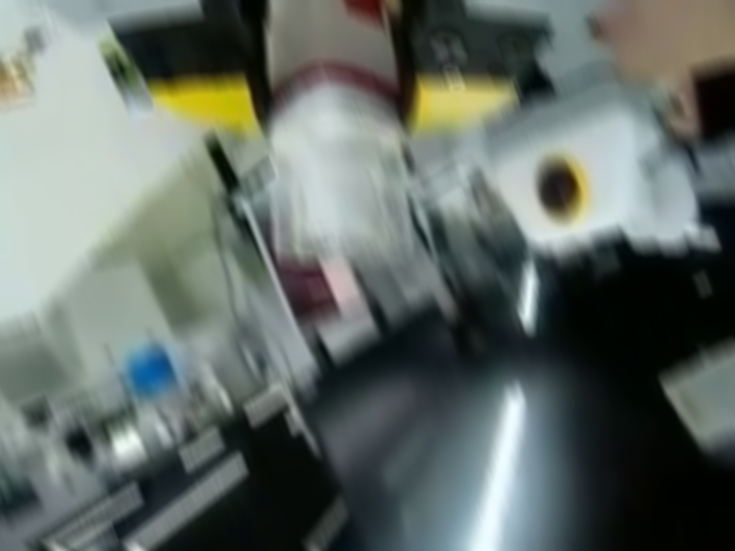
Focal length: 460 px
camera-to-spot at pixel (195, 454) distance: 518 centimeters
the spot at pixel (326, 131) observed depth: 10 centimeters
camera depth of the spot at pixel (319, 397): 60 centimeters
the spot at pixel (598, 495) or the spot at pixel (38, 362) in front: the spot at pixel (38, 362)
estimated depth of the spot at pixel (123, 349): 251 centimeters
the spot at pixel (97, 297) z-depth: 249 centimeters
